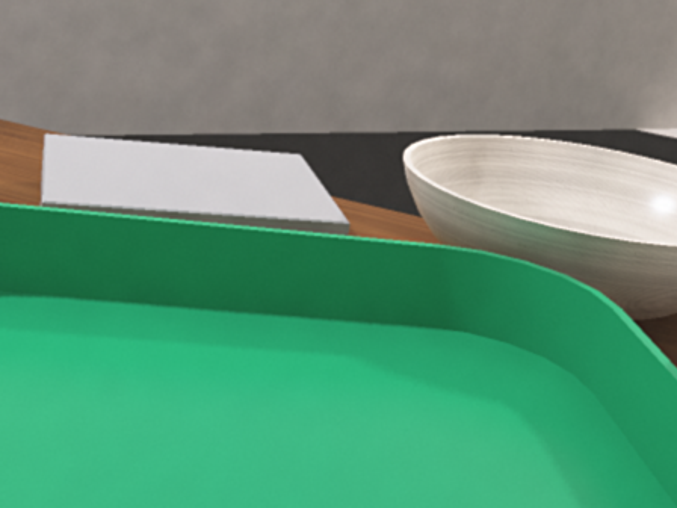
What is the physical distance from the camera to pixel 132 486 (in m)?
0.358

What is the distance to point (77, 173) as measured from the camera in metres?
0.576

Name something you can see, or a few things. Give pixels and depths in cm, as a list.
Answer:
- bowl [578, 203]: 65.7 cm

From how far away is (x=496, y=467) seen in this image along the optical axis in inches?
15.79

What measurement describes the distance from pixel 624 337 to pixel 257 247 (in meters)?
0.148

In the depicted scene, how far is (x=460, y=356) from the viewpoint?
488 millimetres

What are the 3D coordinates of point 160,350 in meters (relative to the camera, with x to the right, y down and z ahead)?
(-0.065, 0.035, 0.453)

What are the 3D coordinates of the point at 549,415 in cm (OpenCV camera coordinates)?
(7.6, 5.8, 44.6)

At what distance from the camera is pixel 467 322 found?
1.679ft

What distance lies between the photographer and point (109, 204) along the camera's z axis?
21.09 inches

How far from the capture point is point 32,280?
486 mm

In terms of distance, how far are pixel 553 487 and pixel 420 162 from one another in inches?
9.73

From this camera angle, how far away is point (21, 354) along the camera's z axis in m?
0.433
